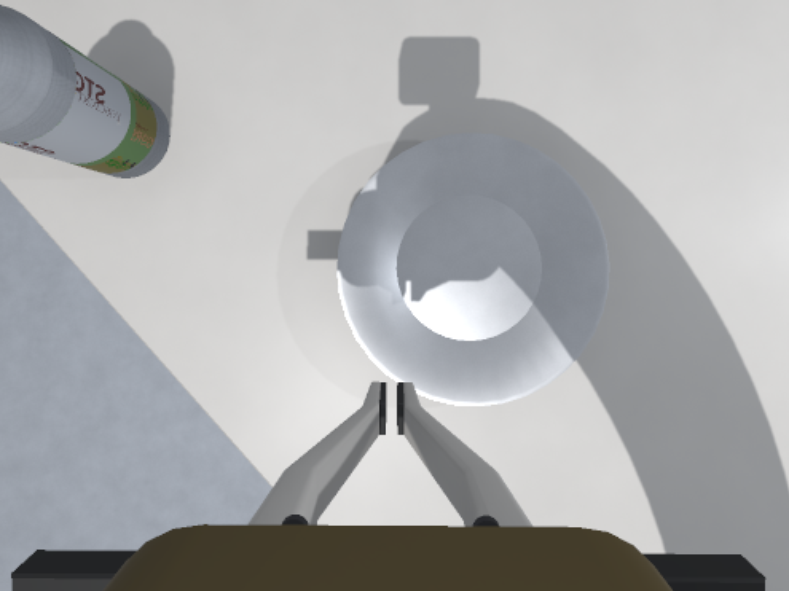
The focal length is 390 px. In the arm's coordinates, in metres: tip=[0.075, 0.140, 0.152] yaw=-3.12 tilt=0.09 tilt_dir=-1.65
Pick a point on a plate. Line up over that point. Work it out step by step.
Plate: pixel (472, 270)
Spot straight below the gripper: (391, 350)
Gap right in the image: about 0.052 m
Gap up in the image: about 0.050 m
Image right, in the arm's axes = (cos(yaw), sin(yaw)) = (cos(-3.12), sin(-3.12)) = (-1.000, -0.022)
Image up, in the arm's axes = (-sin(yaw), cos(yaw)) = (0.022, -1.000)
Move = gap right * image right + gap up * image up = 0.052 * (-1.000, -0.022) + 0.050 * (0.022, -1.000) = (-0.051, -0.051) m
New position = tip + move = (0.075, 0.140) + (-0.051, -0.051) = (0.024, 0.089) m
Length of the move = sqrt((-0.051)^2 + (-0.051)^2) = 0.072 m
Lined up already (within 0.02 m)? 0.072 >= 0.02, so no
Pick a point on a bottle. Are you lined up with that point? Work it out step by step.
Bottle: pixel (19, 83)
Spot straight below the gripper: (391, 350)
Gap right in the image: about -0.153 m
Gap up in the image: about 0.127 m
Image right, in the arm's axes = (cos(yaw), sin(yaw)) = (cos(-3.12), sin(-3.12)) = (-1.000, -0.022)
Image up, in the arm's axes = (-sin(yaw), cos(yaw)) = (0.022, -1.000)
Move = gap right * image right + gap up * image up = -0.153 * (-1.000, -0.022) + 0.127 * (0.022, -1.000) = (0.156, -0.124) m
New position = tip + move = (0.075, 0.140) + (0.156, -0.124) = (0.231, 0.016) m
Length of the move = sqrt(0.156^2 + (-0.124)^2) = 0.199 m
Lined up (within 0.02 m)? 0.199 >= 0.02, so no
